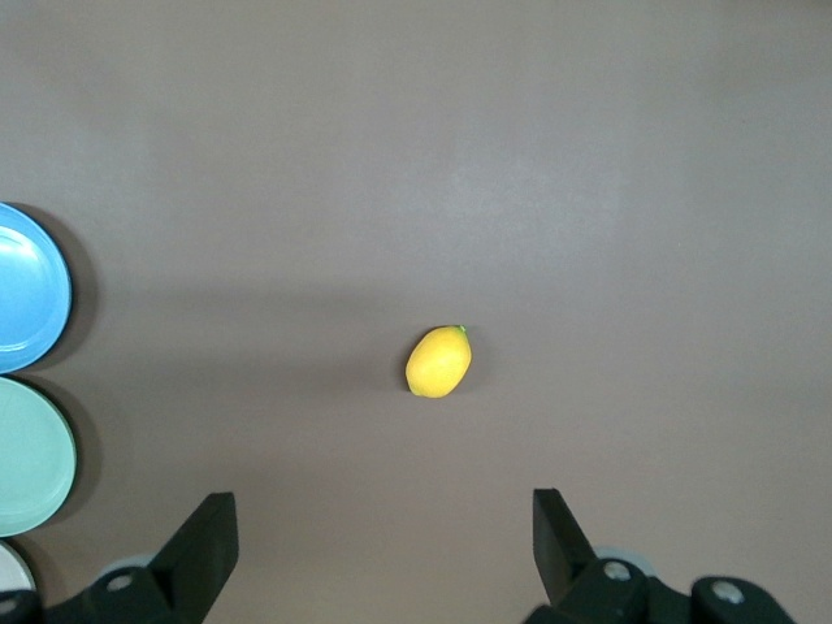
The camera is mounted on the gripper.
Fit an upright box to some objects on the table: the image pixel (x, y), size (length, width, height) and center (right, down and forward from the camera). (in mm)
- yellow lemon: [441, 360]; [72, 67, 56]; [25, 51, 564] mm

